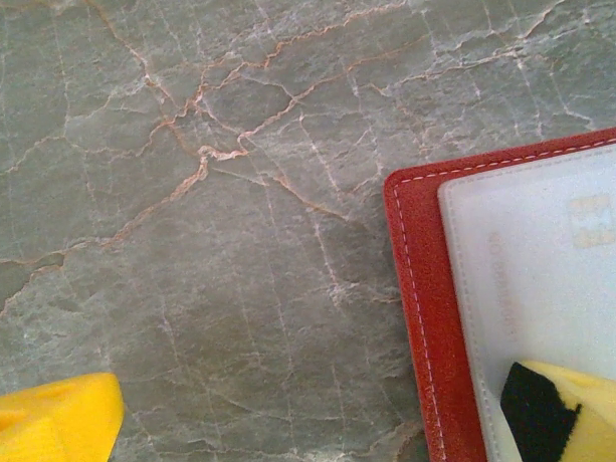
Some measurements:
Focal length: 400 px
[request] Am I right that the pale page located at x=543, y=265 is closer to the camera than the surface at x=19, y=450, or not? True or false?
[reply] False
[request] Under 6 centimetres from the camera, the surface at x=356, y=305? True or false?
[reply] False
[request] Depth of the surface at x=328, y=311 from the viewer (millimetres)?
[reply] 108
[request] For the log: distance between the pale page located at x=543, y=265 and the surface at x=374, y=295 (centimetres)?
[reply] 4.1
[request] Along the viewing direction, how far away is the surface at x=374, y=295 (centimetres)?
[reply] 10.6
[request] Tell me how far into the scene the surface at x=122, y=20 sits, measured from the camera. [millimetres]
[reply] 118
